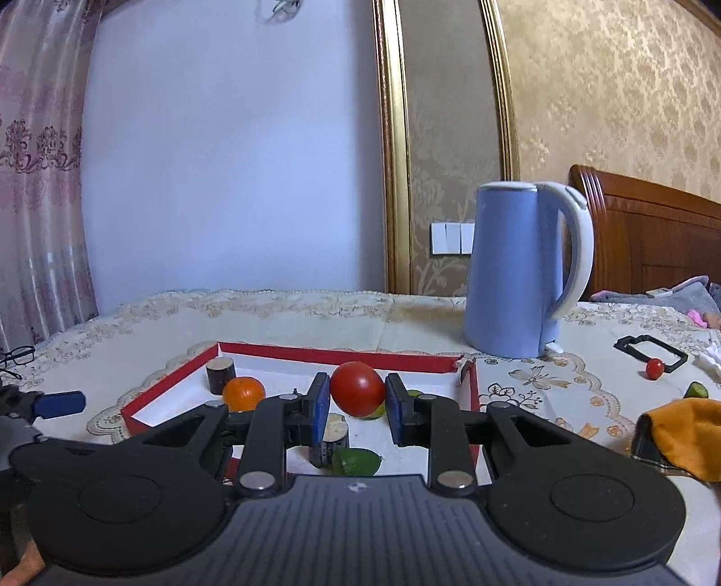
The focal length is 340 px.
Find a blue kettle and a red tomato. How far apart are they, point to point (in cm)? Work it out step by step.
Blue kettle: at (518, 270), depth ≈ 39.1 cm
Red tomato: at (358, 388), depth ≈ 13.5 cm
Offset in the image plane ≈ 21.7 cm
Depth offset = 39.1 - 13.5 = 25.6 cm
Total distance = sqrt(offset in the image plane^2 + depth offset^2) = sqrt(21.7^2 + 25.6^2) = 33.6 cm
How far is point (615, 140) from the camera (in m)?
0.857
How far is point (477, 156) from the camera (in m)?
0.877
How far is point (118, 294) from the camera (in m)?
1.122
